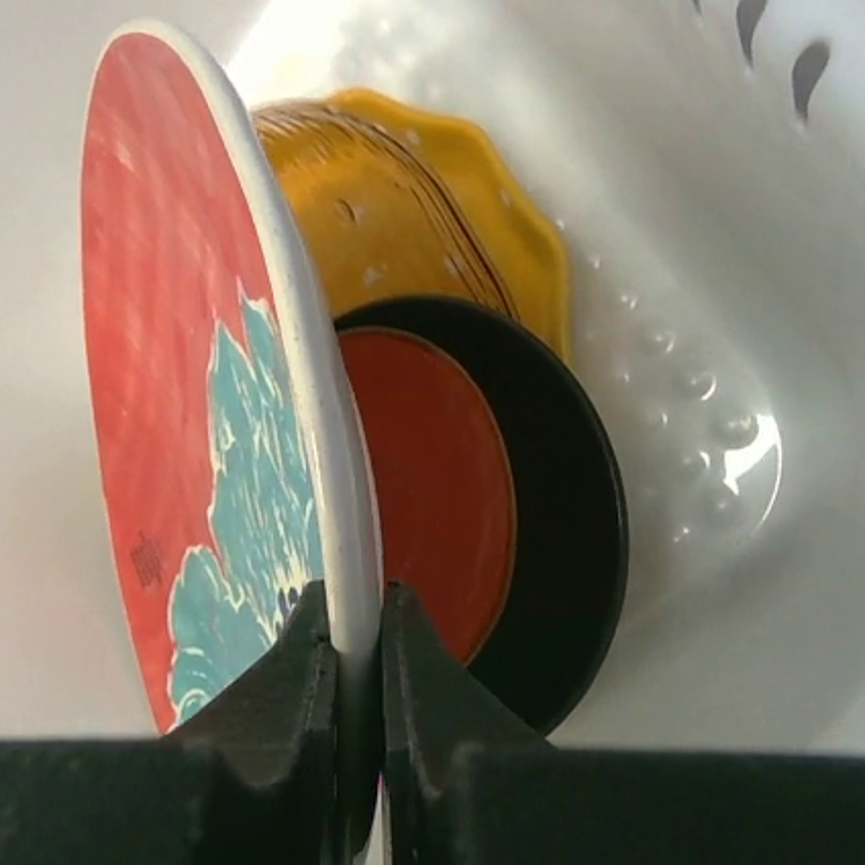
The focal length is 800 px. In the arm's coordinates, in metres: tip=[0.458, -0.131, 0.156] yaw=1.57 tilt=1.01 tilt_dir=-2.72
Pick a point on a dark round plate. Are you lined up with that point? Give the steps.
Dark round plate: at (541, 653)
Spot straight below the gripper: (542, 569)
Gap right in the picture: about 0.000 m
Gap up in the picture: about -0.023 m
Picture right, in the arm's axes = (cos(yaw), sin(yaw)) = (cos(1.57), sin(1.57)) = (0.001, 1.000)
Picture up, in the arm's axes = (-sin(yaw), cos(yaw)) = (-1.000, 0.001)
Move = gap right * picture right + gap up * picture up = 0.000 * (0.001, 1.000) + (-0.023) * (-1.000, 0.001) = (0.023, 0.000) m
New position = tip + move = (0.458, -0.131) + (0.023, 0.000) = (0.481, -0.131) m
Distance to move = sqrt(0.023^2 + 0.000^2) = 0.023 m
Lined up (within 0.02 m)? 0.023 >= 0.02, so no
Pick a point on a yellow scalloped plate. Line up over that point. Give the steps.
Yellow scalloped plate: at (409, 205)
Spot straight below the gripper: (542, 569)
Gap right in the picture: about -0.055 m
Gap up in the picture: about 0.120 m
Picture right, in the arm's axes = (cos(yaw), sin(yaw)) = (cos(1.57), sin(1.57)) = (0.001, 1.000)
Picture up, in the arm's axes = (-sin(yaw), cos(yaw)) = (-1.000, 0.001)
Move = gap right * picture right + gap up * picture up = -0.055 * (0.001, 1.000) + 0.120 * (-1.000, 0.001) = (-0.120, -0.055) m
New position = tip + move = (0.458, -0.131) + (-0.120, -0.055) = (0.338, -0.186) m
Distance to move = sqrt((-0.120)^2 + (-0.055)^2) = 0.132 m
Lined up to begin with (within 0.02 m)? 0.132 >= 0.02, so no
